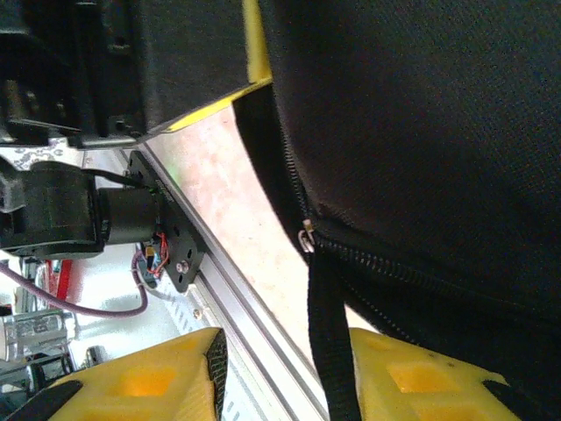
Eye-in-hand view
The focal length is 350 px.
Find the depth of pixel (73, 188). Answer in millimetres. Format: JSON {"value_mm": 316}
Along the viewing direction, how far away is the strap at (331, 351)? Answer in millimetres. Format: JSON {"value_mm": 92}
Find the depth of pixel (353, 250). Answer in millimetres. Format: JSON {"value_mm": 116}
